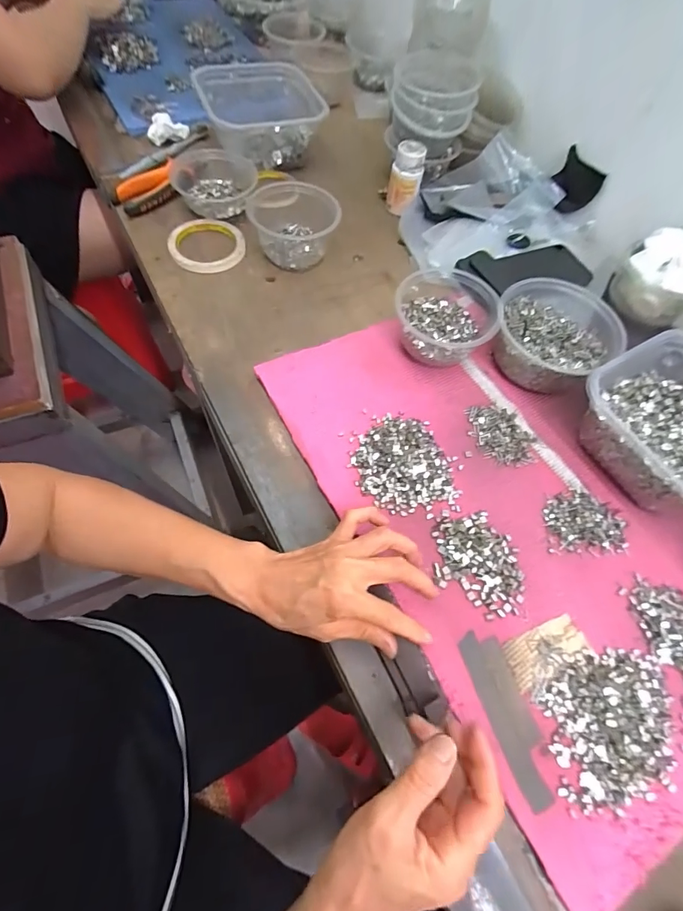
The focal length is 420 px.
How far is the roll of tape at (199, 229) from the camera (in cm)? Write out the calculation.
Edge pixels: (167, 246), (246, 246)
True size: about 10.6 cm
Apparent size = 246 - 167 = 79 px
Depth = focal length * true size / apparent size = 420 * 10.6 / 79 = 56.4 cm
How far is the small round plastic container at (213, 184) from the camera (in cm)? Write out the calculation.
Edge pixels: (170, 182), (258, 182)
True size: about 12.6 cm
Apparent size = 258 - 170 = 88 px
Depth = focal length * true size / apparent size = 420 * 12.6 / 88 = 60.1 cm
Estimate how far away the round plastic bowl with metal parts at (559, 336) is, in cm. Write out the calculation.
Edge pixels: (492, 342), (627, 342)
True size: about 15.6 cm
Apparent size = 627 - 492 = 135 px
Depth = focal length * true size / apparent size = 420 * 15.6 / 135 = 48.5 cm
